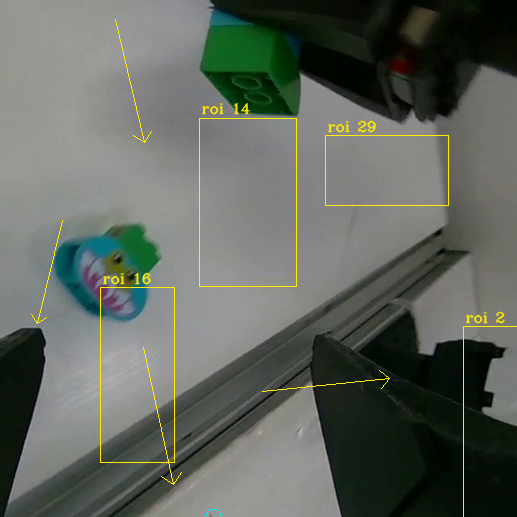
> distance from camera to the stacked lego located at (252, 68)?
Around 197 mm.
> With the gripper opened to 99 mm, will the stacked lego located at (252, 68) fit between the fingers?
Yes.
